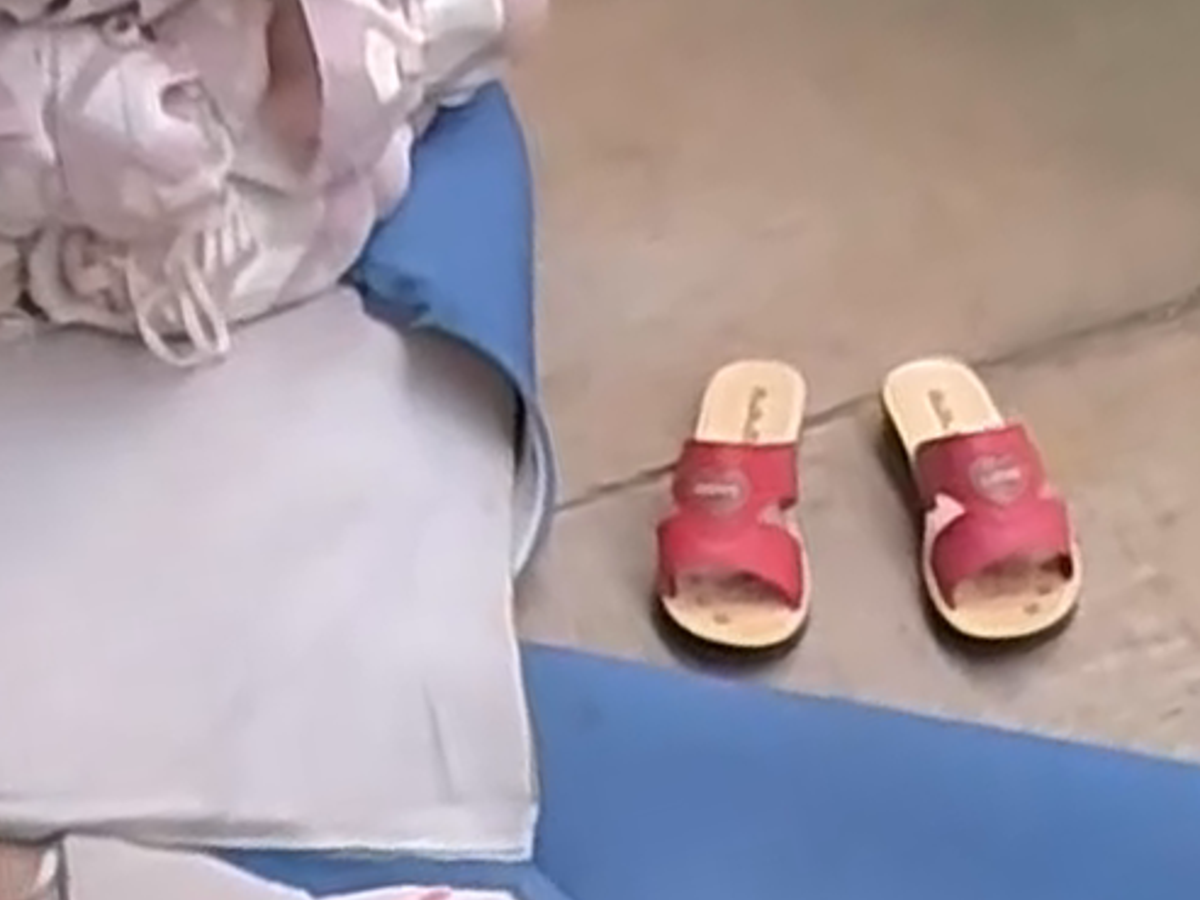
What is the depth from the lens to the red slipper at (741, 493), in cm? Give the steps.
Edges: (732, 362), (732, 658)
Real size parallel to the image plane ≈ 17.5 cm
Apparent size = 658 − 362 = 296 px
Focal length ≈ 1860 px
Depth = focal length × real size / apparent size = 1860 × 17.5 / 296 = 110.0 cm
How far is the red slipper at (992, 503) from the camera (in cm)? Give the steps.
Edges: (947, 357), (1015, 649)
Real size parallel to the image plane ≈ 17.6 cm
Apparent size = √((1015 − 947)² + (649 − 357)²) = 300 px
Depth = focal length × real size / apparent size = 1860 × 17.6 / 300 = 109.1 cm
